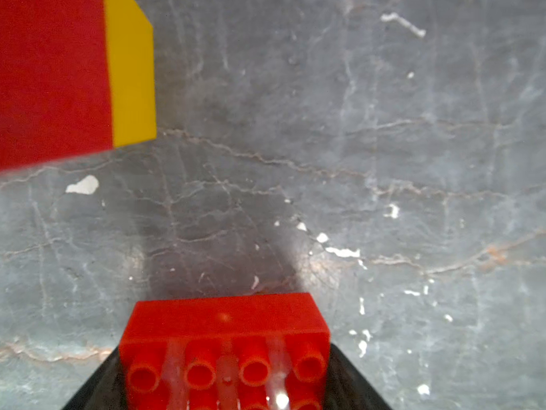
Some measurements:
Give me the direct distance from the red lego brick at pixel (224, 364) to point (484, 10). Reply in plain English. -> Roughly 5.2 in.
Work out how far point (346, 258) is from the camera's viewpoint. Reply in plain English. -> It's about 4.3 in away.
Estimate the distance from the camera to the red lego brick at pixel (224, 364). Reply in plain English. -> I'd estimate 3.2 in.
Has point (484, 10) got more than 2.8 in of space between it and the camera? Yes or no? -> Yes.
Range to point (26, 334)? Reply in plain English. -> It's roughly 3.6 in from the lens.
